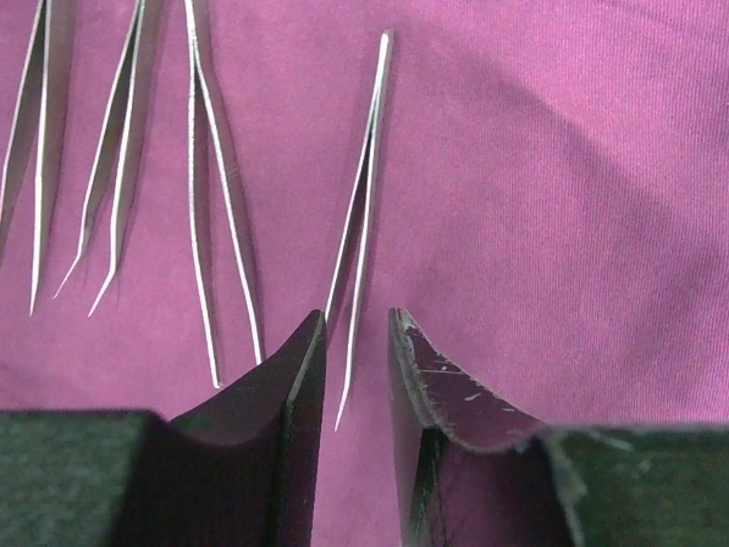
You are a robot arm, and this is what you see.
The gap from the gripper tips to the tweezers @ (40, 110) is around 118mm.
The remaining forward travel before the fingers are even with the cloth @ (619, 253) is 11mm.
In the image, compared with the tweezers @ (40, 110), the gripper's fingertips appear lower.
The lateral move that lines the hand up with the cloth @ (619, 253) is 71mm to the right.
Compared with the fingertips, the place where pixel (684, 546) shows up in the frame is lower.
